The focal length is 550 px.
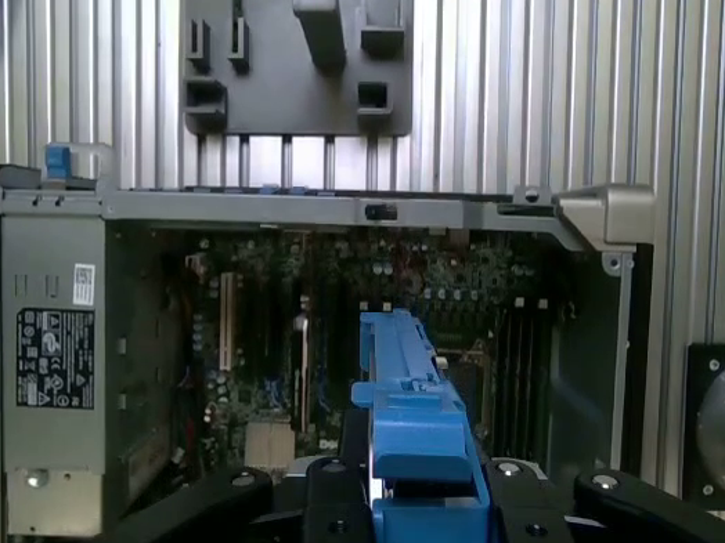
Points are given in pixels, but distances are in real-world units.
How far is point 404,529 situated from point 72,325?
30.9 cm

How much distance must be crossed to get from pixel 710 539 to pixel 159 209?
315mm

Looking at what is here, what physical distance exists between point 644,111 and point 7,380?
556mm

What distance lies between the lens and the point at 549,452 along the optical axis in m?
0.50

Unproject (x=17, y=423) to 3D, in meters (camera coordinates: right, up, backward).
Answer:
(-0.223, -0.098, -0.349)

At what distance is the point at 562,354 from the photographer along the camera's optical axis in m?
0.48

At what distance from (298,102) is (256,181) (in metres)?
0.08

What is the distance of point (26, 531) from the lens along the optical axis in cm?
35.5

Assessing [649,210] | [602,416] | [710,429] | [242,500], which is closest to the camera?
[242,500]

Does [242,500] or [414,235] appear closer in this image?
[242,500]

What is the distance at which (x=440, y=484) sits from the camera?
0.363 feet

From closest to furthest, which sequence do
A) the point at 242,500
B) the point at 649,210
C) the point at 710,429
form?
the point at 242,500 < the point at 649,210 < the point at 710,429

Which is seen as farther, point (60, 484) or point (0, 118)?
point (0, 118)

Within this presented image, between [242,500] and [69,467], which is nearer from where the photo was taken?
[242,500]

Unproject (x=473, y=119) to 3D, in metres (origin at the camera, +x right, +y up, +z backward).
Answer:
(0.102, 0.140, -0.501)

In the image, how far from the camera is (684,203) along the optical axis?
0.51m

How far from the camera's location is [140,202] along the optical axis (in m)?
0.33

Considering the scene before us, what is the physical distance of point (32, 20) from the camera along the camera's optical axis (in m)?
0.49

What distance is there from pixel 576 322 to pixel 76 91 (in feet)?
1.59

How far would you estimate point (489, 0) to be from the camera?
498 millimetres

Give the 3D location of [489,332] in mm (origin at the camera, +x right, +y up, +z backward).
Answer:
(114, -55, -496)

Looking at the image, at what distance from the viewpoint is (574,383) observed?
44.9 cm

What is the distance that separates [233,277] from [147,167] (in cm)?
13.0
